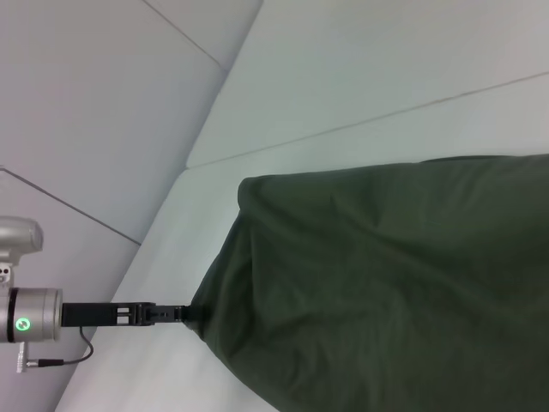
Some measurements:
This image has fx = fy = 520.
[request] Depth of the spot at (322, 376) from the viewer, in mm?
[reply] 433 mm from the camera.
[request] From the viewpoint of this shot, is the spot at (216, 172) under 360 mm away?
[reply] No.
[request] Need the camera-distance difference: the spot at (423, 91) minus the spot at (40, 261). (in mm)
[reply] That's about -311 mm.
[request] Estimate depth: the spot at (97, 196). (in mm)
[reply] Its depth is about 900 mm.
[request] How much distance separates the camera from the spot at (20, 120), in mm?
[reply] About 827 mm.
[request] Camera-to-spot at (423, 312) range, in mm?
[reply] It's about 393 mm away.
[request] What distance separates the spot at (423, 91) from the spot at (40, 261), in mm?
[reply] About 649 mm.
